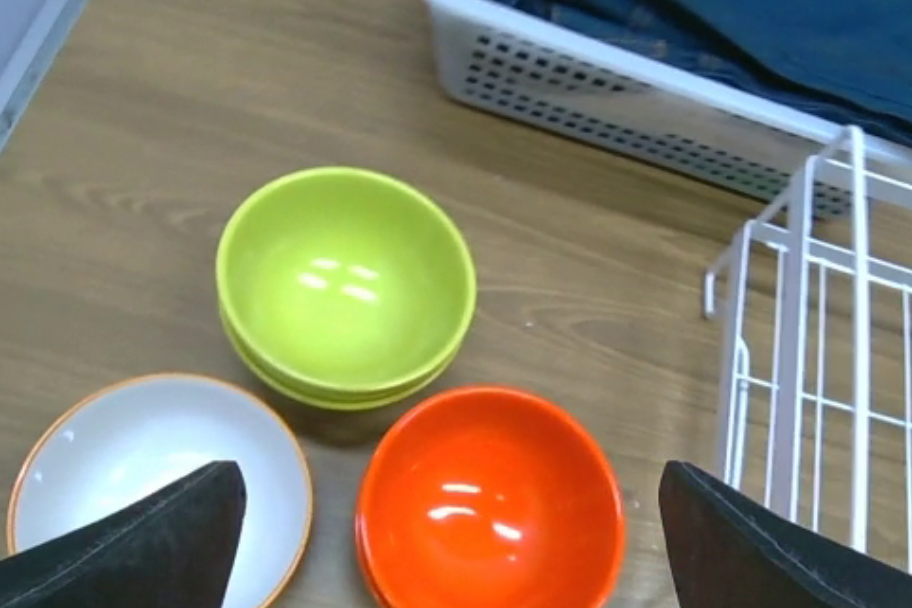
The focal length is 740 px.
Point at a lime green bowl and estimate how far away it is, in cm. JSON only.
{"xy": [345, 269], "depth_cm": 35.4}
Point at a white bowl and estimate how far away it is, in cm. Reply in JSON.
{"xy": [146, 430], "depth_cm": 31.0}
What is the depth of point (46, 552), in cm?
9.7
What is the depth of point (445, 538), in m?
0.32
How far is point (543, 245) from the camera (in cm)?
42.8
